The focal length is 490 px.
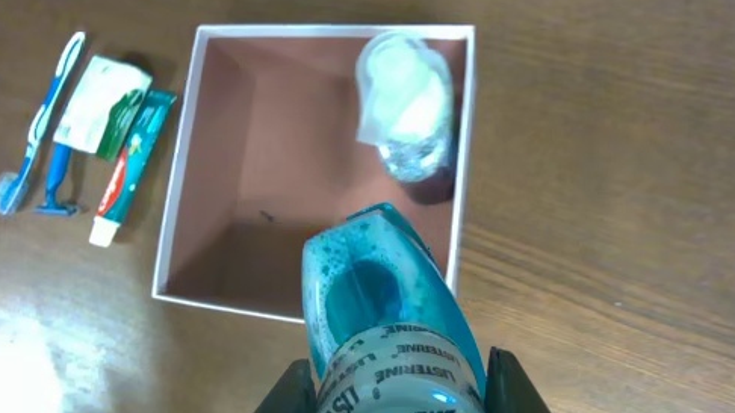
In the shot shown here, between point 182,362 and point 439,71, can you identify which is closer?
point 439,71

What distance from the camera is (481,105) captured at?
1.266ft

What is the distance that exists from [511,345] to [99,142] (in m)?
0.38

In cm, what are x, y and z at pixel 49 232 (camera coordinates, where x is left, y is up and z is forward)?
(29.9, -2.4, 46.2)

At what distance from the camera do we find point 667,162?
13.71 inches

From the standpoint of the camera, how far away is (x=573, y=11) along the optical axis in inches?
14.97

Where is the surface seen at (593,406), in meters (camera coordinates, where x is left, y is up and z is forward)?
(-0.157, -0.139, 0.336)

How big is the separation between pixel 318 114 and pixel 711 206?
30.3cm

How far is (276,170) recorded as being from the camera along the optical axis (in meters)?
0.42

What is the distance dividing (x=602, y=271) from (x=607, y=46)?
0.17 m

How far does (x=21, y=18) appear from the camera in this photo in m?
0.51

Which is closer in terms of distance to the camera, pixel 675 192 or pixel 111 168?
pixel 675 192

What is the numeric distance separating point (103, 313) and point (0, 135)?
22.1 cm

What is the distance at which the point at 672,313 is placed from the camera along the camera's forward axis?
1.093 feet

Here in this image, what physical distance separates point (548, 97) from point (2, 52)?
54.0cm

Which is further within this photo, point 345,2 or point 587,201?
point 345,2

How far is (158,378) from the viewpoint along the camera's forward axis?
1.359ft

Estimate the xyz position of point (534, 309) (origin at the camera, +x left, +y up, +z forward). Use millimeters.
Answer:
(-122, -75, 354)

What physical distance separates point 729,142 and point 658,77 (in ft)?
0.22

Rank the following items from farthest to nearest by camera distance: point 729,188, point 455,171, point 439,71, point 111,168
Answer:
point 111,168
point 729,188
point 455,171
point 439,71

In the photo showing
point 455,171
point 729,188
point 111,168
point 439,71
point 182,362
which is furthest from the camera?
point 111,168

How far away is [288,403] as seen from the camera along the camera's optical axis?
0.07m

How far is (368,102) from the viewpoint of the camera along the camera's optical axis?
230 mm
